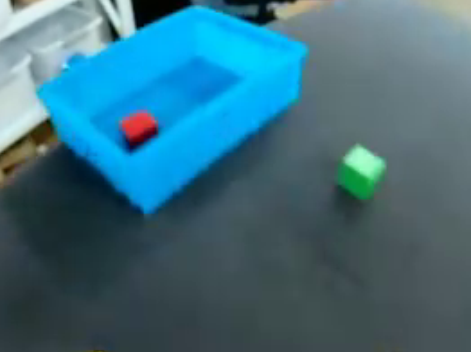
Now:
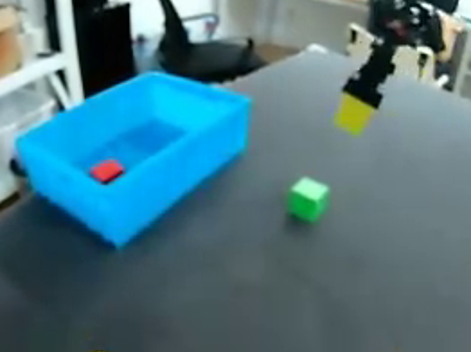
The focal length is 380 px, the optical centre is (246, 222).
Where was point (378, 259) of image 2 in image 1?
[425, 253]
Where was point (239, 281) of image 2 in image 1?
[273, 265]
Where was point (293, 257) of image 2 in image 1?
[335, 242]
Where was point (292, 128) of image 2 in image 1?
[350, 77]
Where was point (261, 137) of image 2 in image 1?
[315, 86]
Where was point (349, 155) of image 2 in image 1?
[410, 117]
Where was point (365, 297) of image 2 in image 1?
[405, 298]
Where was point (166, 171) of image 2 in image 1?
[201, 133]
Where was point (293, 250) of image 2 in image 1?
[336, 233]
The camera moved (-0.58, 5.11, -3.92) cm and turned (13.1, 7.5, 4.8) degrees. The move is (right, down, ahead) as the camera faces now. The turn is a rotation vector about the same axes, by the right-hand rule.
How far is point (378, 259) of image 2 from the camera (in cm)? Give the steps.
In image 1: (425, 253)
Lens distortion: too large to triangulate
Depth ≈ 35.0 cm
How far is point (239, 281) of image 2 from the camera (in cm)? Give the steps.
In image 1: (273, 265)
Lens distortion: small
With the camera's turn undone = (273, 265) rotated by (-13.1, -7.5, -4.8) degrees = (231, 356)
Shift in y = 356 - 281 = 75 px
Pixels from centre = 356 - 222 = 134 px
Depth = (focal length * move down - pixels from centre * move ahead) / shift = (380 * 5.11 - 134 * (-3.92)) / 75 = (1941.8 - (-525.28)) / 75 = 2467.08 / 75 = 32.9 cm
